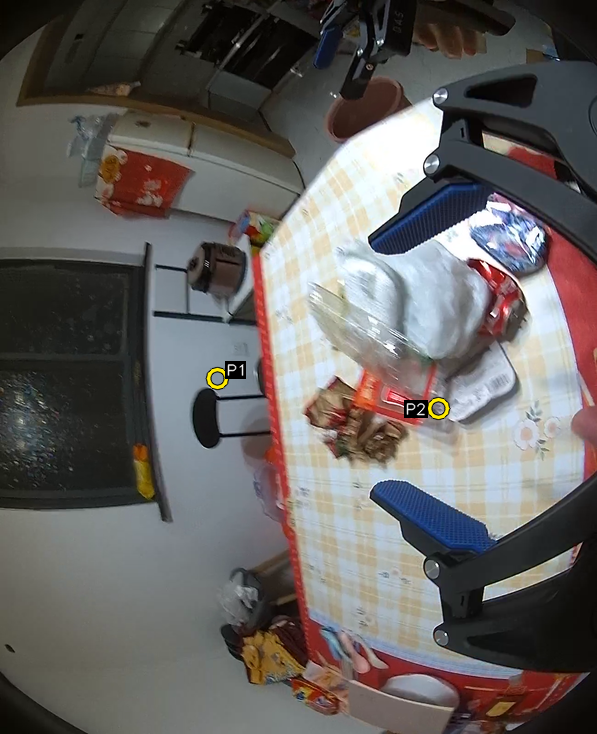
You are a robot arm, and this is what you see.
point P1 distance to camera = 1516mm.
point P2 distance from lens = 369mm.
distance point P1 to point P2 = 1309mm.
